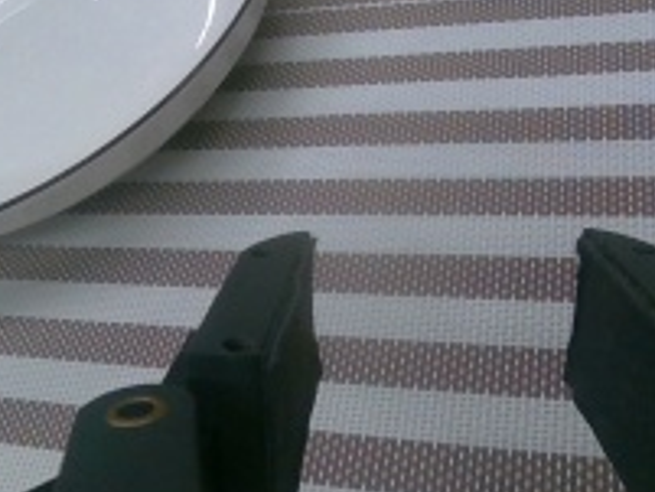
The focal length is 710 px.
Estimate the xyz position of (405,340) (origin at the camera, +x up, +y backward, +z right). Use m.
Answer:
(-0.022, -0.165, 0.018)

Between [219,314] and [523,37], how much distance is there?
6.08 inches

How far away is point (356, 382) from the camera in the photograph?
16.3 centimetres

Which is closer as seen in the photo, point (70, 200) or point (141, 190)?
point (70, 200)

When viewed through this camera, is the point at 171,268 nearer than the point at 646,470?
No

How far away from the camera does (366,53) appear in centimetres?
21.7

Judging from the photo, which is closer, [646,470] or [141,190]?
[646,470]

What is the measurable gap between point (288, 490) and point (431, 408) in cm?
8.0

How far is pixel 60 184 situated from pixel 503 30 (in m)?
0.130

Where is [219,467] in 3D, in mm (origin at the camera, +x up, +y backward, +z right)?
(-23, -75, -11)

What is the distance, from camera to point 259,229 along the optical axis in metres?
0.194

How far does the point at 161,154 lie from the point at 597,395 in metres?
0.166

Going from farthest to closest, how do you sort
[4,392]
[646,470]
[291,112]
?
[291,112], [4,392], [646,470]

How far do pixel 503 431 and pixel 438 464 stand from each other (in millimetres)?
15

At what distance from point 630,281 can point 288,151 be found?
13.9 centimetres

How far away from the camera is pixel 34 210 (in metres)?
0.186

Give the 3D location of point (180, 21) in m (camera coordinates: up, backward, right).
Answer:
(0.078, -0.249, -0.050)

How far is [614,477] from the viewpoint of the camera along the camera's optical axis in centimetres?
13.6

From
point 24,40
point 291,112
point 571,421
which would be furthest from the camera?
point 24,40

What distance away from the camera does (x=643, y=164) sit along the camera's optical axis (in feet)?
0.554

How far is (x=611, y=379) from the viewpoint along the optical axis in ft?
0.268

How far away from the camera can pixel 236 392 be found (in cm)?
7.3

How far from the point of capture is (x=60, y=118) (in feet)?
0.803
